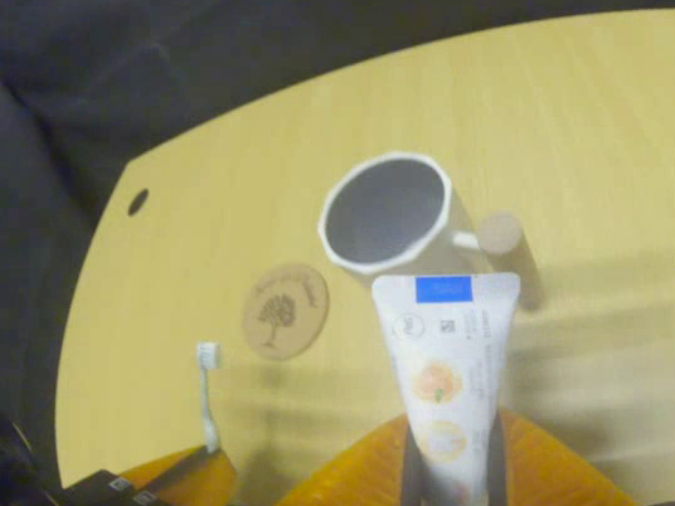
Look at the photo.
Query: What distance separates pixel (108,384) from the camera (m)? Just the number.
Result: 0.402
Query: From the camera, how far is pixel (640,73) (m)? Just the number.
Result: 0.299
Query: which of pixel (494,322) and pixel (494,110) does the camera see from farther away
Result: pixel (494,110)
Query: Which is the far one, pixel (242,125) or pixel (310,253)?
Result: pixel (242,125)
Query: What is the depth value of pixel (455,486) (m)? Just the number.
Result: 0.107
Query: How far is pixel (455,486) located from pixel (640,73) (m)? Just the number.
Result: 0.438
